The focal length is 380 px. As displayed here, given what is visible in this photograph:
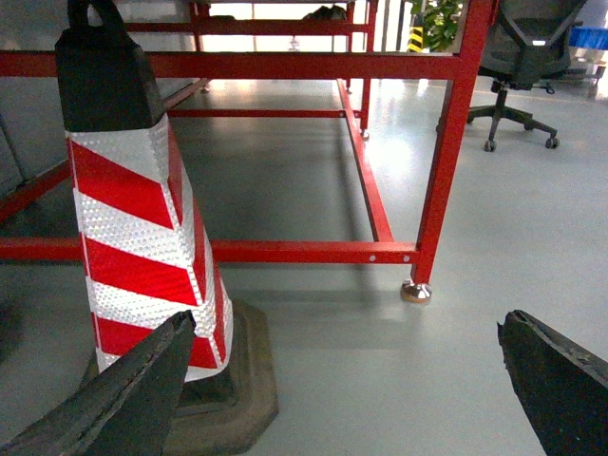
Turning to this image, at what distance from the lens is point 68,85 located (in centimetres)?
42.9

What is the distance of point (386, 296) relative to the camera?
0.95m

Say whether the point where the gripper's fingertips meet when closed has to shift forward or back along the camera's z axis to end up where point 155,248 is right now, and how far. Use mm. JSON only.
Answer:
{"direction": "forward", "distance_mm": 416}

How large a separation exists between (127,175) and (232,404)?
42.3 cm

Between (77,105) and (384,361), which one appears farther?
(384,361)

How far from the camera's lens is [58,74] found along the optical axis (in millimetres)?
429

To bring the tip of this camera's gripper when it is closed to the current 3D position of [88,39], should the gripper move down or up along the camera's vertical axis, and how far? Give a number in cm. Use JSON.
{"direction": "up", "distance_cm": 24.3}

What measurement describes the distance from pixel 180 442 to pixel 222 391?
0.316ft

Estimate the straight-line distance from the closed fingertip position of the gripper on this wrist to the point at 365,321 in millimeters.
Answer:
807

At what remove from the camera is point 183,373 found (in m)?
0.09

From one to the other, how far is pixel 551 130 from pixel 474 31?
1677mm

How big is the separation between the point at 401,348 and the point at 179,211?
1.807 ft

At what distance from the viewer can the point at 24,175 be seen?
50.94 inches

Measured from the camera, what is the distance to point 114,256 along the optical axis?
1.675ft

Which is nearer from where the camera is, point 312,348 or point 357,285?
point 312,348

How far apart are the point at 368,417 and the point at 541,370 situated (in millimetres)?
668

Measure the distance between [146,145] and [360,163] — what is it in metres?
0.93

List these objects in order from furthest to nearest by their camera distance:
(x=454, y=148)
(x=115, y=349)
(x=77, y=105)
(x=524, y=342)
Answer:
1. (x=454, y=148)
2. (x=115, y=349)
3. (x=77, y=105)
4. (x=524, y=342)

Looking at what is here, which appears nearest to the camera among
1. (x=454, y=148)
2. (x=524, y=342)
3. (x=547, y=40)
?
(x=524, y=342)

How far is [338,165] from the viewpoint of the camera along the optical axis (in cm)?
170.3

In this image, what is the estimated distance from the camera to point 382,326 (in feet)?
2.85

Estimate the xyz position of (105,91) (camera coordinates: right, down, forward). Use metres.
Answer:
(-0.237, -0.167, 0.437)

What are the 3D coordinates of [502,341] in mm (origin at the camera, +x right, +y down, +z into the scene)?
(51, 28, 101)

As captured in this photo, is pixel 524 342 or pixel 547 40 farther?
pixel 547 40

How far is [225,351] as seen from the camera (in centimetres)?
64.7

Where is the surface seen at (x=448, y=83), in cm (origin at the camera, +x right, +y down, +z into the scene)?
(24.6, -27.2, 67.5)

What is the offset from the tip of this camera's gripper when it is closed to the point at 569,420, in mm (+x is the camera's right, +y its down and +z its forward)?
(44, 15, -24)
